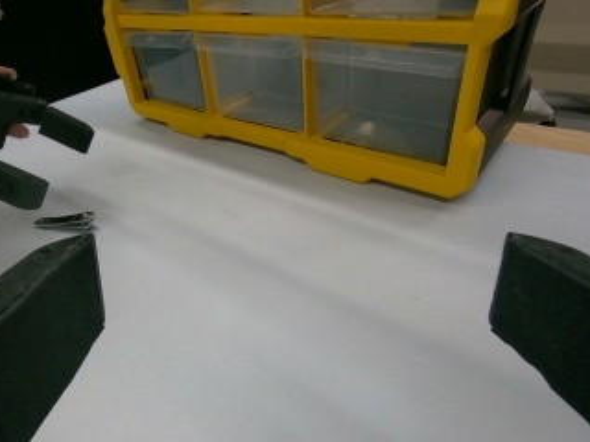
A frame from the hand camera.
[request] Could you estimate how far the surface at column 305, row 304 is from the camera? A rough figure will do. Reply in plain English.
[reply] Its depth is about 226 mm.
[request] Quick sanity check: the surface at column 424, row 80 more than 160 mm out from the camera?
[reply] yes
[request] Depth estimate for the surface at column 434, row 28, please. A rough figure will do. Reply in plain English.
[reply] The depth is 244 mm.
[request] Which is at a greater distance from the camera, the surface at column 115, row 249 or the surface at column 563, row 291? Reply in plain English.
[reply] That's the surface at column 115, row 249.
